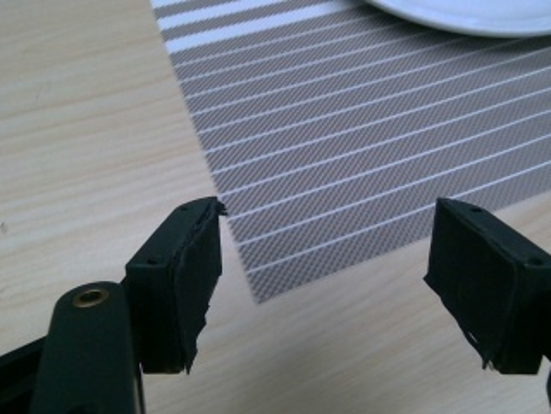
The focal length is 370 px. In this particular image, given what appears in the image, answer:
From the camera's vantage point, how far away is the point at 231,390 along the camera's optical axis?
13.0 centimetres

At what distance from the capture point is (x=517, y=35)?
0.183 m

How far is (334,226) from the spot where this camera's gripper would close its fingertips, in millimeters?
45

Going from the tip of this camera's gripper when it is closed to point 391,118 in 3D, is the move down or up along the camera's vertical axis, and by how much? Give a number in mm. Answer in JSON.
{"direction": "up", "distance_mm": 50}

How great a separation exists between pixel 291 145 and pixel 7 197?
0.427 feet

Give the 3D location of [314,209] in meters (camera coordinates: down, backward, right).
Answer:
(0.001, -0.160, 0.017)

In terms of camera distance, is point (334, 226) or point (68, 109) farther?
point (68, 109)

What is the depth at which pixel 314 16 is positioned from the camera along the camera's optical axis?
223 mm

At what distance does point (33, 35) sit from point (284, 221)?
19.7 centimetres

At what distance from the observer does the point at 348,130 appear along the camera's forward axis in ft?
0.588

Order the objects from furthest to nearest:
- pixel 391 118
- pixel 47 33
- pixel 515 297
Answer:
1. pixel 47 33
2. pixel 391 118
3. pixel 515 297

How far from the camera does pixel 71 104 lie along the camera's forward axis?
0.649ft

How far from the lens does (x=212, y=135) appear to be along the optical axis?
0.598 feet

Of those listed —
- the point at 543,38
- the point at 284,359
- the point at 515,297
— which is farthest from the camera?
the point at 543,38

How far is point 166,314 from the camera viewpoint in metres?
0.073

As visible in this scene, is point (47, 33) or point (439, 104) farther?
point (47, 33)

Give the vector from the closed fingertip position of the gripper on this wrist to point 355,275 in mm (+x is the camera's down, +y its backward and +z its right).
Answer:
(20, -34, 15)

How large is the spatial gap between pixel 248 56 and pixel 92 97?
0.282 ft

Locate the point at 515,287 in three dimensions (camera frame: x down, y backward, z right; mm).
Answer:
(15, -67, 45)

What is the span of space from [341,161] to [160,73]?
0.112 m

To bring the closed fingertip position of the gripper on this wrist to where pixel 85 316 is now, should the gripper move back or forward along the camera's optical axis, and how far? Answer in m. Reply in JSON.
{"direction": "back", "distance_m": 0.047}

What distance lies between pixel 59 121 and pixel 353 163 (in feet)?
0.487

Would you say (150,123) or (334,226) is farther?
(150,123)

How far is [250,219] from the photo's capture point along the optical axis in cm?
15.9

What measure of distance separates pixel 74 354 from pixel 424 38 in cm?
22.4

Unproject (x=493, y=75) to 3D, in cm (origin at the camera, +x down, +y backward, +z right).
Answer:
(-7.1, -19.2, 11.7)

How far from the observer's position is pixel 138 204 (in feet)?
0.547
